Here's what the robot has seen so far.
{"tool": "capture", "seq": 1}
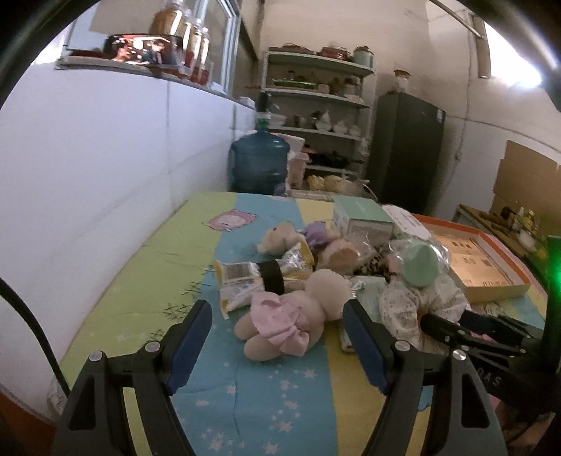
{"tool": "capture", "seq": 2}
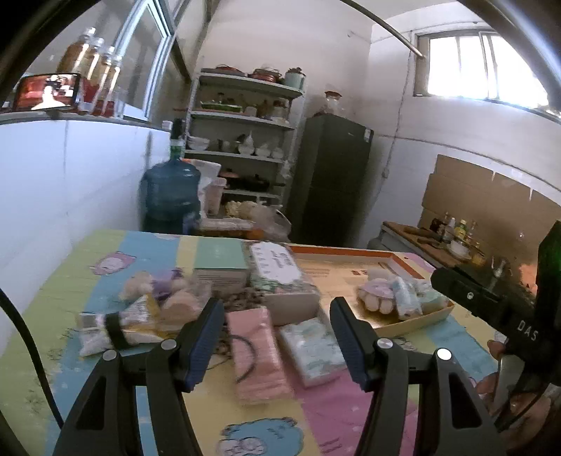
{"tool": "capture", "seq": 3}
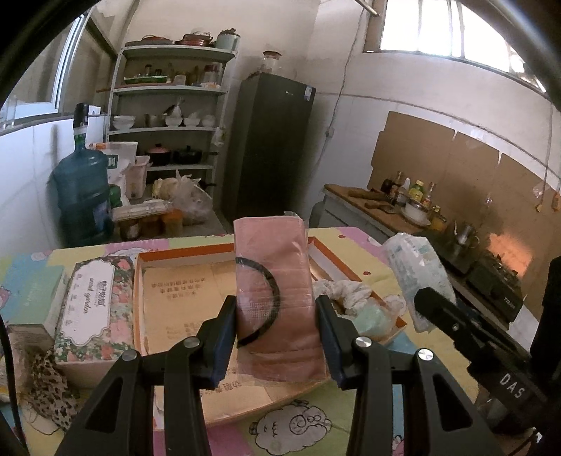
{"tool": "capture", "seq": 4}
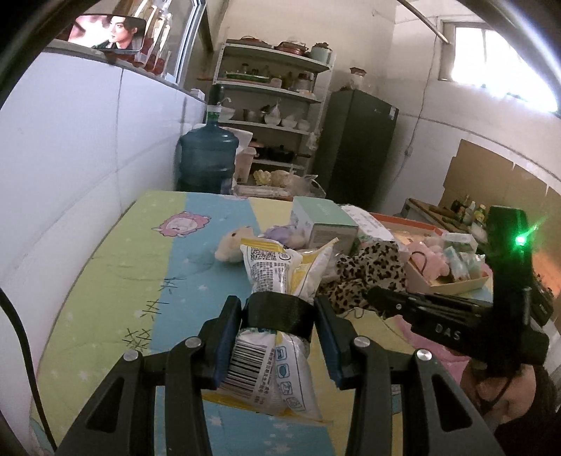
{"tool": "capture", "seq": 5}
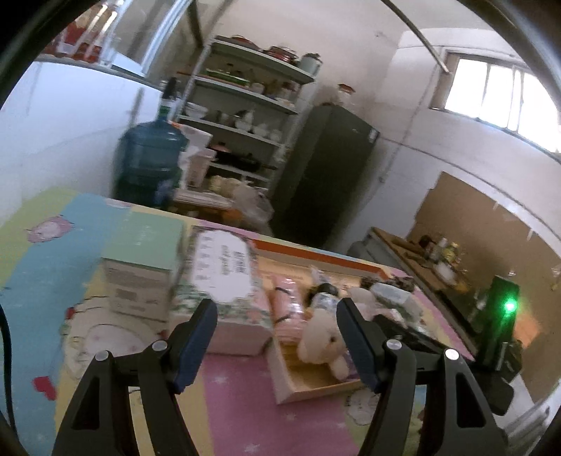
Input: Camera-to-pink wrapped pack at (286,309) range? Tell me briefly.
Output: About 23.8 centimetres.
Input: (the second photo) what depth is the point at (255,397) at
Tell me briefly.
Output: Depth: 15.9 centimetres.
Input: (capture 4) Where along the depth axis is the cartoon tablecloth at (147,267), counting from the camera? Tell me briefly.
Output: 21.9 centimetres, roughly.
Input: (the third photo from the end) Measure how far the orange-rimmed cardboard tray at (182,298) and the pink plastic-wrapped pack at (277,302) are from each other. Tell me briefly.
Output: Somewhere around 18.6 centimetres.
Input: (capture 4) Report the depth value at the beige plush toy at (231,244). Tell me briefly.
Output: 24.1 centimetres.
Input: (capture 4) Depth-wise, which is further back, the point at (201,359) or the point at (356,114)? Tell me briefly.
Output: The point at (356,114), by depth.
